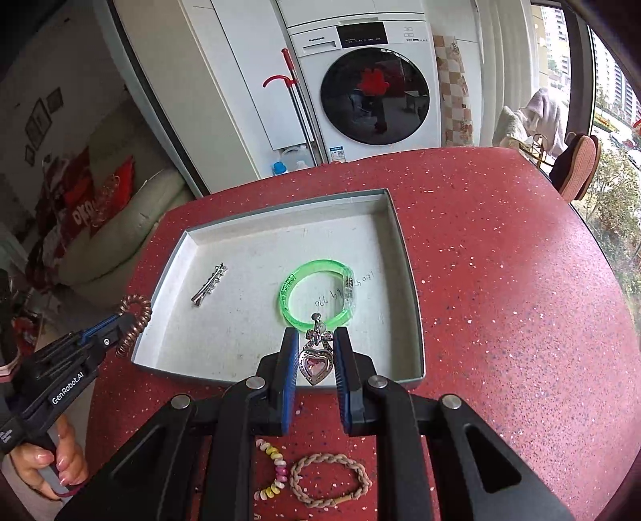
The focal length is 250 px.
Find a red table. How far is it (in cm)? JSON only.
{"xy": [500, 280], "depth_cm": 19.5}
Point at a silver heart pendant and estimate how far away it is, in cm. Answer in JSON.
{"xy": [317, 365], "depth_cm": 11.9}
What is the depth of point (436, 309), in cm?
20.2
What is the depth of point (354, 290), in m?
0.232
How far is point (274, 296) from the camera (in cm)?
25.4
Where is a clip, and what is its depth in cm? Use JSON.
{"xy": [208, 289], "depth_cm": 28.3}
